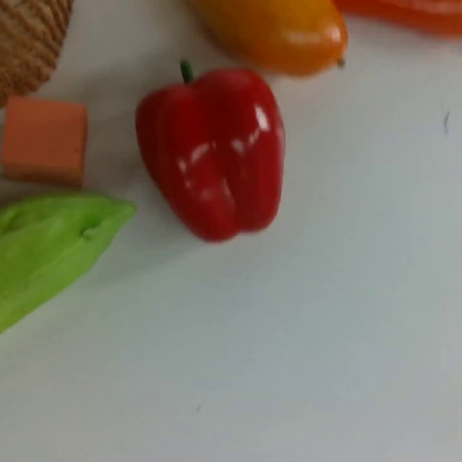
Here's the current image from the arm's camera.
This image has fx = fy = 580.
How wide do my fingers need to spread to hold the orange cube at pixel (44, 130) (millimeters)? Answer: about 38 mm
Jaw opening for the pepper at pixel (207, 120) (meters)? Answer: about 0.072 m
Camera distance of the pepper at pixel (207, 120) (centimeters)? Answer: about 27.5 cm
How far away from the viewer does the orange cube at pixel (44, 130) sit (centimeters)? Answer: about 27.8 cm
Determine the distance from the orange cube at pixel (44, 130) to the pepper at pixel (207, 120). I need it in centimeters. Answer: about 7.8 cm
